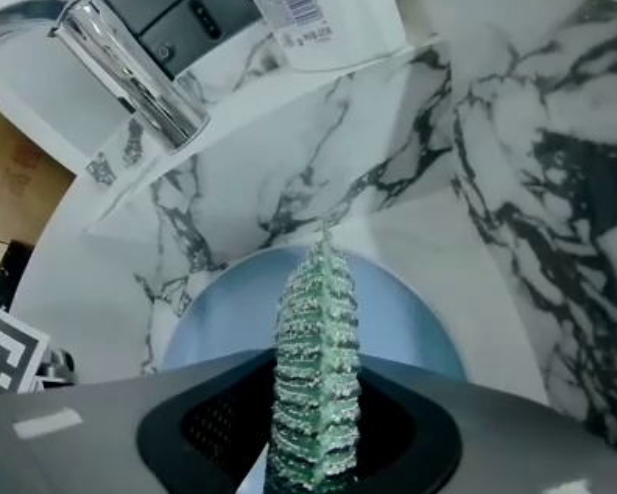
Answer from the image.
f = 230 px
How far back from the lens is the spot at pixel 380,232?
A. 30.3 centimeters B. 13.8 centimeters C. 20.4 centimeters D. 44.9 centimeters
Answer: C
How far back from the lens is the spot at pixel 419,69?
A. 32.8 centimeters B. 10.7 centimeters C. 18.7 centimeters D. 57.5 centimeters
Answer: B
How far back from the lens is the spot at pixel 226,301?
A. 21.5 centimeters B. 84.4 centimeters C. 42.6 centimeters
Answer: A
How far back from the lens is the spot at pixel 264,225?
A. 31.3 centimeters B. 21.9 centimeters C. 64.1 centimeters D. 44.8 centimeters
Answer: B
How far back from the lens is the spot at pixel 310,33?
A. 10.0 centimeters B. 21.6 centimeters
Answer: A
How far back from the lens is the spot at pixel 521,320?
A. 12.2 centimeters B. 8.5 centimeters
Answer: A
